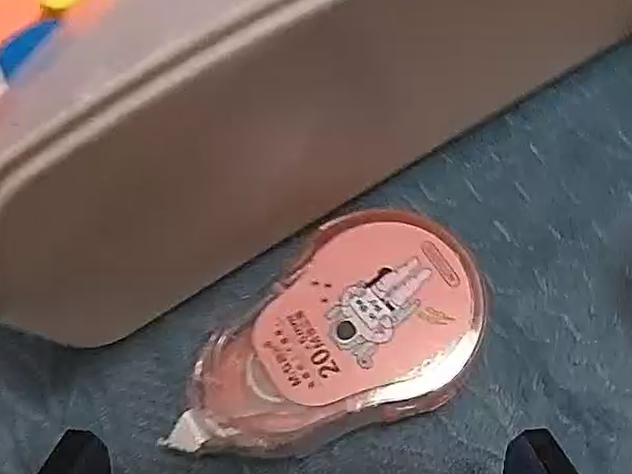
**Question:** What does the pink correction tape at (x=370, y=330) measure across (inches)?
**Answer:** It's about 1.5 in across.

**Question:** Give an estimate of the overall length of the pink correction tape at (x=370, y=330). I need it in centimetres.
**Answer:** Maybe 6.6 cm.

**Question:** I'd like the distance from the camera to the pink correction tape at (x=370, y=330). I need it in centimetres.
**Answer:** Maybe 13.4 cm.

